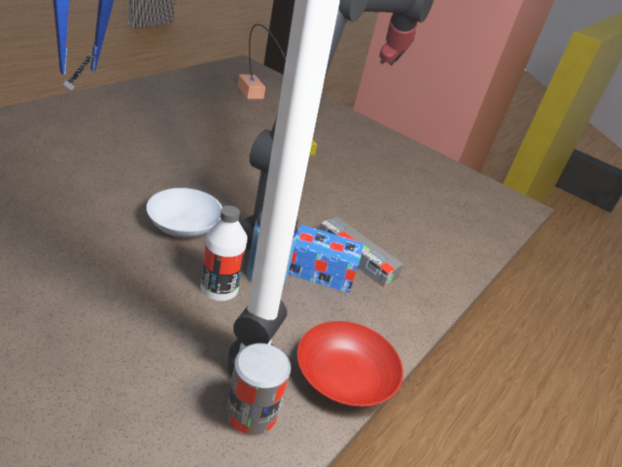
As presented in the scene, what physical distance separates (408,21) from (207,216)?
1.930 ft

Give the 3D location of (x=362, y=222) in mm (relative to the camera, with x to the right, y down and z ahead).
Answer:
(113, -25, 1272)

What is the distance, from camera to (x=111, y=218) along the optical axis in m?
1.108

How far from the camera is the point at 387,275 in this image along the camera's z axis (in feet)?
3.565

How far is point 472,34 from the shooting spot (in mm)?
2266

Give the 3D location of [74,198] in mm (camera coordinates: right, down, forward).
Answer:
(-468, -68, 1134)

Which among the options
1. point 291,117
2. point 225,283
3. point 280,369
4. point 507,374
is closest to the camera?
point 291,117

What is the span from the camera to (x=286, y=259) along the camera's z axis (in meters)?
0.746

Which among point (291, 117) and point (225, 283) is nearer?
point (291, 117)

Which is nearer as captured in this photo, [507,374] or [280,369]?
[280,369]

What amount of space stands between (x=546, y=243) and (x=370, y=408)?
6.883ft

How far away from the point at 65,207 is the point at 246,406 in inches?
23.37

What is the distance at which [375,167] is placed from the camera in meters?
1.491

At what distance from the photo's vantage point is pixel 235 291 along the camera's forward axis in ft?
3.273

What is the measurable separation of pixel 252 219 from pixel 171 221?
159mm

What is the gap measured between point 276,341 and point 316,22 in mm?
541

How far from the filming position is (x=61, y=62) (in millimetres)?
703

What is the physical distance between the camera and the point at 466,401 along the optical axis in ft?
5.967

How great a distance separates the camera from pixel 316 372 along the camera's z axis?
0.896 meters

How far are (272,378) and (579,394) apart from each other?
62.31 inches

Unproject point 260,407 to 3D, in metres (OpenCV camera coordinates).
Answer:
(-0.066, 0.228, 0.751)

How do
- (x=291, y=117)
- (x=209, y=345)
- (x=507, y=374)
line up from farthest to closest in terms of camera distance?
(x=507, y=374) > (x=209, y=345) > (x=291, y=117)
